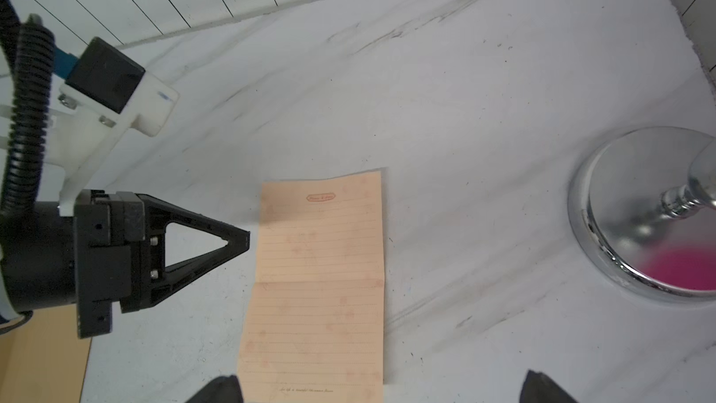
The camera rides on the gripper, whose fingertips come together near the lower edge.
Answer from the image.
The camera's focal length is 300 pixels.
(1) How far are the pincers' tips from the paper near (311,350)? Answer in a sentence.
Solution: The gap from the gripper tips to the paper near (311,350) is around 8.5 in.
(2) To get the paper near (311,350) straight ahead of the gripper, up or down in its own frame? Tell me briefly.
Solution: It's down.
